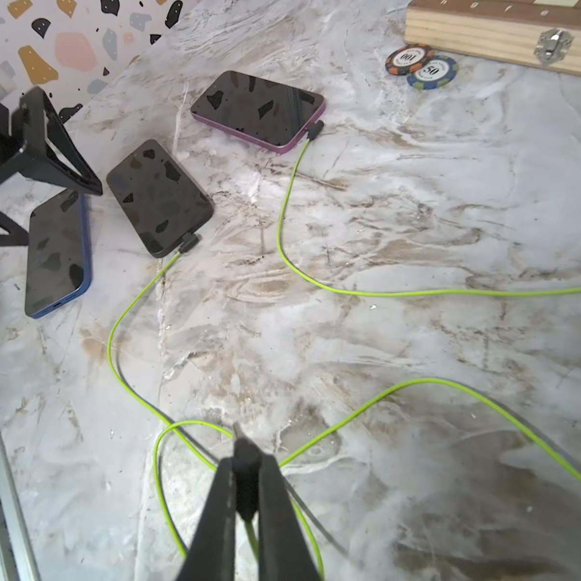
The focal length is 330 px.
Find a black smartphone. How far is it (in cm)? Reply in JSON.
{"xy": [165, 206], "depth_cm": 31.6}
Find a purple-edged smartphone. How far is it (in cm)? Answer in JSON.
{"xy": [259, 110], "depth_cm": 33.3}
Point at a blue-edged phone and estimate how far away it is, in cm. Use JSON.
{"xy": [59, 273], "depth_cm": 32.3}
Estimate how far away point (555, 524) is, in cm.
14.6
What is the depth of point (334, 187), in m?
0.27
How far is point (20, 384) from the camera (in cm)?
28.5
